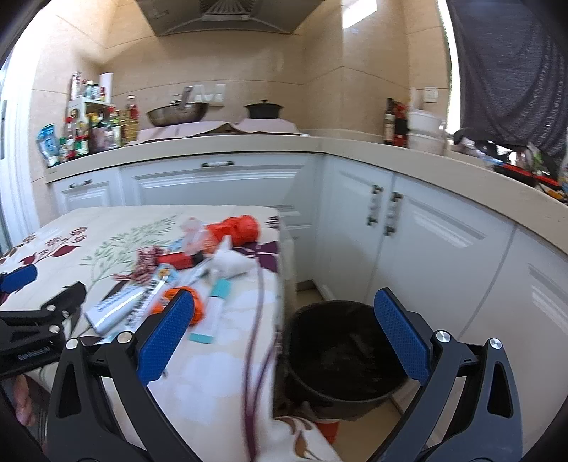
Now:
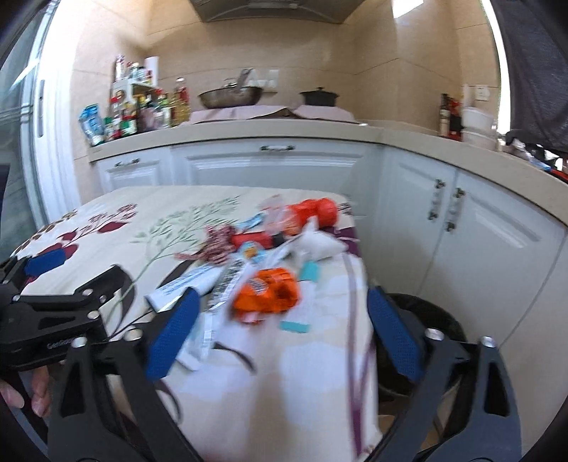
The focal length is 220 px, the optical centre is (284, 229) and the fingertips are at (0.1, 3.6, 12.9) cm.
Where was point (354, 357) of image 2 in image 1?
[251, 367]
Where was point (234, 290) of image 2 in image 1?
[148, 307]
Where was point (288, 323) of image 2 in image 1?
[196, 335]
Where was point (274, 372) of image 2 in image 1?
[179, 378]
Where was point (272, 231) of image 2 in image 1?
[190, 252]
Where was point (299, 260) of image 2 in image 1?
[213, 278]
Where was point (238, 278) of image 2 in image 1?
[152, 296]
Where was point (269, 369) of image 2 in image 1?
[176, 375]
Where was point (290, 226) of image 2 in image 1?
[209, 245]
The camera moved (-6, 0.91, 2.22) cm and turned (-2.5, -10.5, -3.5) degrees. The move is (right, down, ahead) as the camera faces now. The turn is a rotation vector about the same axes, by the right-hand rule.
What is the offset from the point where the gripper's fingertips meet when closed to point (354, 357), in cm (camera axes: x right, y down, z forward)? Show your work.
Same point in image 1: (251, 367)
Lens distortion: too large to triangulate
Estimated depth: about 14.5 cm
Right of the camera: about 5.5 cm
Down from the camera: about 10.1 cm
Offset = (right, down, depth) - fingertips = (5.5, 10.1, 14.5) - (0.1, 3.6, 12.9) = (5.4, 6.5, 1.6) cm
Between the fingers? no
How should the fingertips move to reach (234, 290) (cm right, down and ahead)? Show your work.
Same point in image 1: (148, 307)
Lens distortion: too large to triangulate
Estimated depth: about 17.6 cm
Right of the camera: about -4.2 cm
Down from the camera: about 5.1 cm
Offset = (right, down, depth) - fingertips = (-4.2, 5.1, 17.6) - (0.1, 3.6, 12.9) = (-4.3, 1.5, 4.7) cm
Between the fingers? no
